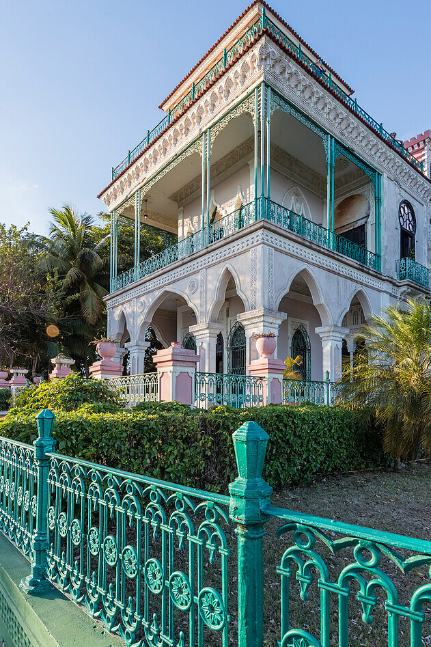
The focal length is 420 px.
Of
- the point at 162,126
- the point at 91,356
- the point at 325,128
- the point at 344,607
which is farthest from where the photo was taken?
the point at 91,356

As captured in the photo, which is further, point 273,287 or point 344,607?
point 273,287

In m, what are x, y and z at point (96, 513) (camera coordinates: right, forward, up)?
(-1.06, 3.64, -1.69)

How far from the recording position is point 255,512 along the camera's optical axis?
134cm

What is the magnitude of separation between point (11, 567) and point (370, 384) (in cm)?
663

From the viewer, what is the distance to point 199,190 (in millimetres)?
15504

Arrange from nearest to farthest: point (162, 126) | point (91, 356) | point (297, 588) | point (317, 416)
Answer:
1. point (297, 588)
2. point (317, 416)
3. point (162, 126)
4. point (91, 356)

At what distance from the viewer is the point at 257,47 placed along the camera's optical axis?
1011 cm

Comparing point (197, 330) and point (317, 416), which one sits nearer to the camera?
point (317, 416)

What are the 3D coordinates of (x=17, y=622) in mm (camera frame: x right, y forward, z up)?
(-1154, 2358, -1742)

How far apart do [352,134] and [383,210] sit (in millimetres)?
2648

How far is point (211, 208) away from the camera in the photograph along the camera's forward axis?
1484cm

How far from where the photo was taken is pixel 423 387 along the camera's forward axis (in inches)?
287

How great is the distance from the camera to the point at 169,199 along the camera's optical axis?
16.6 meters

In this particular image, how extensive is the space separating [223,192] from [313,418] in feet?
32.6

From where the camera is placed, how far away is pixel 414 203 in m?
16.0

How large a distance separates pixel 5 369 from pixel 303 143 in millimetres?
16783

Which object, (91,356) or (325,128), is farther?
(91,356)

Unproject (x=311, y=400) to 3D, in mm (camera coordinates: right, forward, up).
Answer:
(2246, 9729, -1806)

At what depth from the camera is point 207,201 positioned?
11944 millimetres

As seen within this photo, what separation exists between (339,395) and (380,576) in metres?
7.54

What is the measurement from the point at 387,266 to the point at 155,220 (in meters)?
9.52

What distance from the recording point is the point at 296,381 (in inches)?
363
